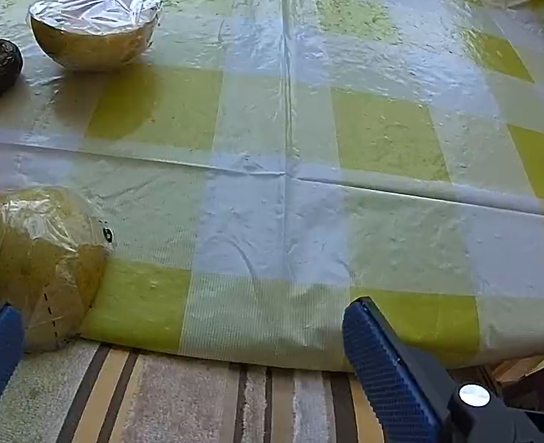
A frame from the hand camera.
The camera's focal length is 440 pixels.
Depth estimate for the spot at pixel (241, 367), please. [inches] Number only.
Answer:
5.6
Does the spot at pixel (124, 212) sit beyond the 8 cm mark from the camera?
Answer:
yes
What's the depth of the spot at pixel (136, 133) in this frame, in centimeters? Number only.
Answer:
18.1
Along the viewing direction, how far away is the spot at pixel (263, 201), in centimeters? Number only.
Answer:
17.2
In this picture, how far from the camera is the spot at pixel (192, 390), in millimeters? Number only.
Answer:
127
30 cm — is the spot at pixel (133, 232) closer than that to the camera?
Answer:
yes
